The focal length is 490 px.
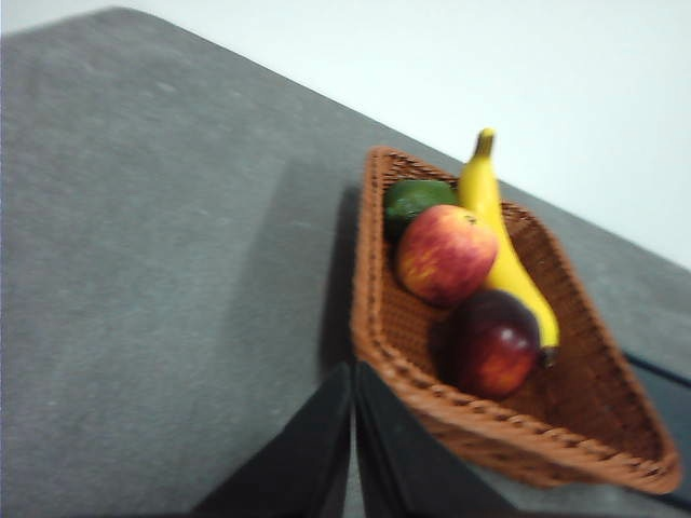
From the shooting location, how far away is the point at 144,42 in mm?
555

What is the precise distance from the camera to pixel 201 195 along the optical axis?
36.7 cm

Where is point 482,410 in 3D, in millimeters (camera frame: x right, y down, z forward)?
(59, 69, 226)

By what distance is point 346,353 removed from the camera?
0.306 metres

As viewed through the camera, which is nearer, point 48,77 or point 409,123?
point 48,77

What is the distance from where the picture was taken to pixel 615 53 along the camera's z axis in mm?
643

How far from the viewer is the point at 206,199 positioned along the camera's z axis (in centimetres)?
36.8

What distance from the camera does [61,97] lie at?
38.6 centimetres

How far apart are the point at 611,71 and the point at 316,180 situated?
17.90 inches

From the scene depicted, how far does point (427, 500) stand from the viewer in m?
0.069

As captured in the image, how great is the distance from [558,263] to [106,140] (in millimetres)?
376

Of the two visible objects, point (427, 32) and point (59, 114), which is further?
point (427, 32)

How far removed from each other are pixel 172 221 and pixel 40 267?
3.54 inches

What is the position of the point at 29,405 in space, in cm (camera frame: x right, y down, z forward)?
(-13.2, 5.9, 20.0)

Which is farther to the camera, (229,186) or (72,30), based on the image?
(72,30)

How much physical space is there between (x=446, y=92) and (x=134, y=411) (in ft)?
1.947

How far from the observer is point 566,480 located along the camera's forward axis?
0.887ft

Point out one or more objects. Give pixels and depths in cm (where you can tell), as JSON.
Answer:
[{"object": "red-orange apple", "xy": [445, 254], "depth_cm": 33.7}, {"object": "yellow banana", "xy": [491, 221]}, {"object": "brown wicker basket", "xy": [400, 336], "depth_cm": 32.7}, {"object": "plum", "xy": [491, 343], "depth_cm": 28.1}]
